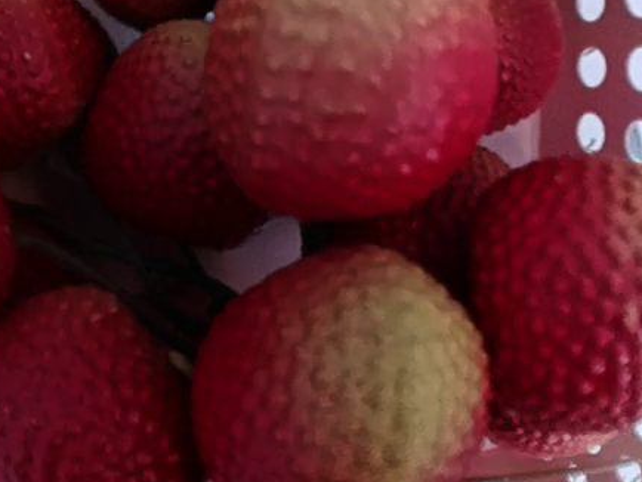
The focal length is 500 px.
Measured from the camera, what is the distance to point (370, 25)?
4.5cm

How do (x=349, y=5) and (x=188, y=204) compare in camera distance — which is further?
(x=188, y=204)

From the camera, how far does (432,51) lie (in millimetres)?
47

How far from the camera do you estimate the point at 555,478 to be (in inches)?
4.49

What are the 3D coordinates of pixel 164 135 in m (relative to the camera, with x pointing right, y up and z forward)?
(-0.023, 0.015, 0.071)

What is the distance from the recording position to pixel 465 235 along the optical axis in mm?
74

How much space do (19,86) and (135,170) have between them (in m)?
0.023

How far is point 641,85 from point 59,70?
0.386 ft

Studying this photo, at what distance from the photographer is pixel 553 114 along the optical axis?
0.121 meters

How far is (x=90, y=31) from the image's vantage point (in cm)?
7.4

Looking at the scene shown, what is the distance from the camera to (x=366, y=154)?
1.97 inches

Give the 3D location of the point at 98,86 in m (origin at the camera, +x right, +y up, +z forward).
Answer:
(-0.038, 0.026, 0.077)

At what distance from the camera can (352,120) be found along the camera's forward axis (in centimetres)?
4.8

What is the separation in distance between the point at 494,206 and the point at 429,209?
0.45 inches

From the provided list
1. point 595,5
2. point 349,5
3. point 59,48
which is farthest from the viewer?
point 595,5

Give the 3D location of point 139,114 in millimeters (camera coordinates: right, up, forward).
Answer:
(-27, 19, 70)

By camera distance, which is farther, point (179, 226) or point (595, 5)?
point (595, 5)

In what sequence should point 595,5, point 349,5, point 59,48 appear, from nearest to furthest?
point 349,5
point 59,48
point 595,5

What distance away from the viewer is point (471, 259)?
68 mm

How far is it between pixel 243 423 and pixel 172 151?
40 mm

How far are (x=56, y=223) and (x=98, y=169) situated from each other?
3.4 cm

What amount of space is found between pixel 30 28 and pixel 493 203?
0.073m

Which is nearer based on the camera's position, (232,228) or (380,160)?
(380,160)
